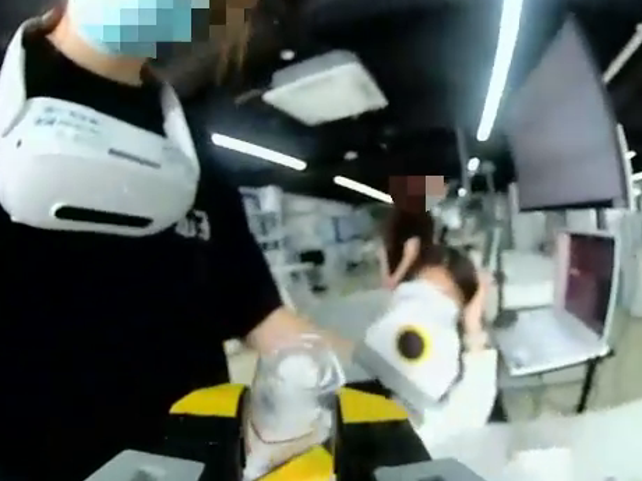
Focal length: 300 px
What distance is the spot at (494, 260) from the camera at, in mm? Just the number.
1253
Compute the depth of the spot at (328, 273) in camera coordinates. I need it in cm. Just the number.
557.9
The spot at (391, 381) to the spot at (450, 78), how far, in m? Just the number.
3.392
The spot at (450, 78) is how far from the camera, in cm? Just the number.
266.8
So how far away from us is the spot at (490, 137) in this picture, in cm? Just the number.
407.0
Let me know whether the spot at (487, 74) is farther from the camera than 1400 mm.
Yes
